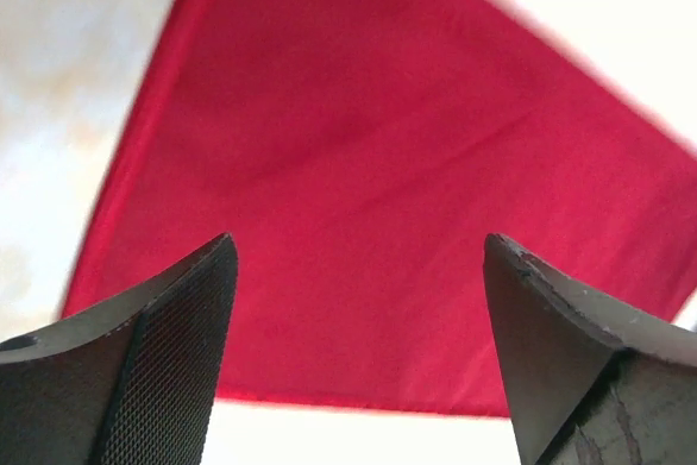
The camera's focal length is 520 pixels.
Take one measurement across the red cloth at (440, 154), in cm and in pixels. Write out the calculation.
Real size ~ 22.7 cm
Opposite edges: (308, 403), (513, 20)
Size in pixels = sqrt((513 - 308)**2 + (403 - 20)**2) = 434 px
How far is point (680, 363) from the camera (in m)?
0.06
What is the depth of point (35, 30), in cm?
16.2
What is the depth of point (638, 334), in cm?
7.9
